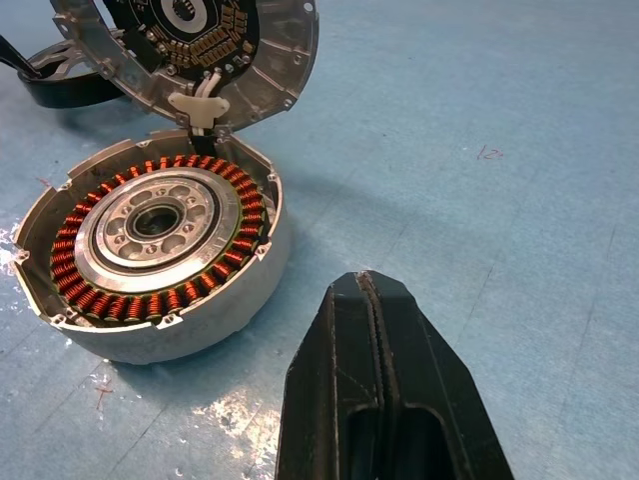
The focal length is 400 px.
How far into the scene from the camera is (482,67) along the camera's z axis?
0.831 feet

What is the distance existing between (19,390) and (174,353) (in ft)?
0.225

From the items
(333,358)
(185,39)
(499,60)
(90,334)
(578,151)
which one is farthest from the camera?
(499,60)

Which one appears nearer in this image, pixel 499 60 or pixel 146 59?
pixel 146 59

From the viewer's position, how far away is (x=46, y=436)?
13.7 cm

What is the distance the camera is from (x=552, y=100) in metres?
0.226

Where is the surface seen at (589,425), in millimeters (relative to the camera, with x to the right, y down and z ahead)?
(87, 59, 124)

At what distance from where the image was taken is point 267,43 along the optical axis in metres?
0.141

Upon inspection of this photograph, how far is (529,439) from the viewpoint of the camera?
0.403ft

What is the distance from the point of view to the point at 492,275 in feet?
0.523

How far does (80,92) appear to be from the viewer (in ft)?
0.739

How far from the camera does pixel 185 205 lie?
6.09 inches

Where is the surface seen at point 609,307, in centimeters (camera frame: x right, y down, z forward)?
(11.0, 2.5, 14.7)

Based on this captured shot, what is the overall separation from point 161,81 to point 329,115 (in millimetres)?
102

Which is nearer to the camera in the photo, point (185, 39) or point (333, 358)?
point (333, 358)

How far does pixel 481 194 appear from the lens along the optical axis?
0.186 meters

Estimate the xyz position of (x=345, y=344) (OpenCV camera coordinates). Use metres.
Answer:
(0.005, 0.018, 0.069)

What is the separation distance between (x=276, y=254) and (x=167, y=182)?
6.0cm

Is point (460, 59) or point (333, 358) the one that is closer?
point (333, 358)

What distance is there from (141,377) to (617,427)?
162 mm

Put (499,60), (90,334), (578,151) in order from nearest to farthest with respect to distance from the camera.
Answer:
(90,334) → (578,151) → (499,60)

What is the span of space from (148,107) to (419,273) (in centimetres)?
13.5

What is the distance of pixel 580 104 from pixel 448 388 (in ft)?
0.749
